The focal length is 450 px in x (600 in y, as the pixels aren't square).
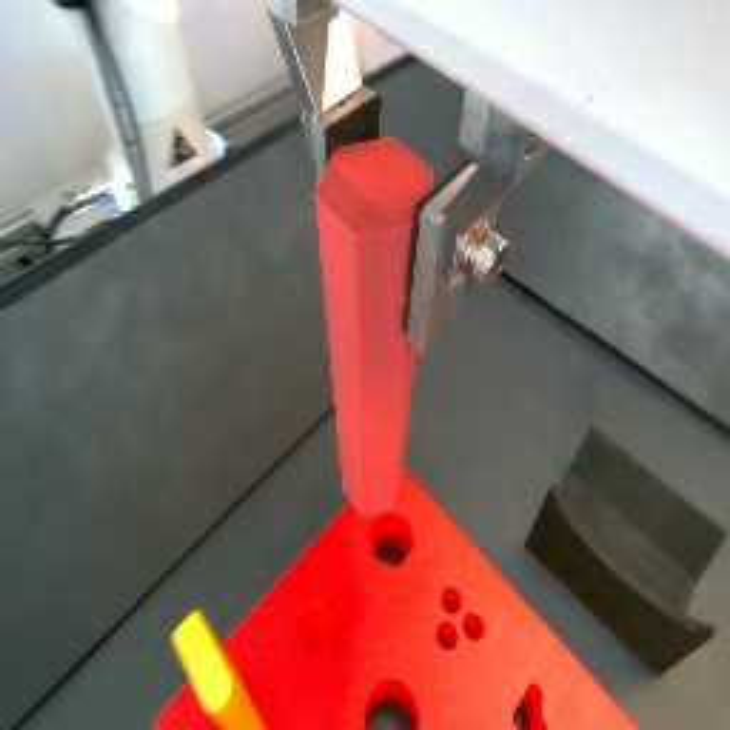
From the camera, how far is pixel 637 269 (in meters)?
0.502

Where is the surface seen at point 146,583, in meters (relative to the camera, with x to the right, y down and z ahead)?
(-0.180, 0.139, 0.381)

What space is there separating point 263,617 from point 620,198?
50.9cm

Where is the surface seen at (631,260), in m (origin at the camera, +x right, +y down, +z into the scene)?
(0.315, -0.092, 0.506)

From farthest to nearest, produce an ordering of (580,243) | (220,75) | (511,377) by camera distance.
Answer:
(220,75), (580,243), (511,377)

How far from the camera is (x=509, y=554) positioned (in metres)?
0.398

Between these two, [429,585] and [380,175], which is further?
[429,585]

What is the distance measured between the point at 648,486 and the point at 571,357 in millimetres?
150

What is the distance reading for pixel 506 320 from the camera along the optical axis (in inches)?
21.59

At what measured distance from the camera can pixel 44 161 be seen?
2.484 ft

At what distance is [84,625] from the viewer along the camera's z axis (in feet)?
1.168

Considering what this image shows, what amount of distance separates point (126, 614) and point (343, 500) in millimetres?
200

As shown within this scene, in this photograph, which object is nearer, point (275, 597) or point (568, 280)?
point (275, 597)

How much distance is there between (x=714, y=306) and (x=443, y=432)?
0.301m

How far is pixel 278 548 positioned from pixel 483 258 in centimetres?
34.3

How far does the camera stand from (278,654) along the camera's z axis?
1.027 feet

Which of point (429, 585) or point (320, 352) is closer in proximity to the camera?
point (429, 585)

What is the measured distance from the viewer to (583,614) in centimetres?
37.0

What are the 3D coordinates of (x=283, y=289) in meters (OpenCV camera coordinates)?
(-0.073, -0.059, 0.451)

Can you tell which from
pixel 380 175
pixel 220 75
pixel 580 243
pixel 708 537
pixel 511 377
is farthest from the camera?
pixel 220 75

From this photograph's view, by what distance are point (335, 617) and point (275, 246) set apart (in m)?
0.266

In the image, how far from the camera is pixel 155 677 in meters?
0.352

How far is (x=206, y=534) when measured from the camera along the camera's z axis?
41.3 cm
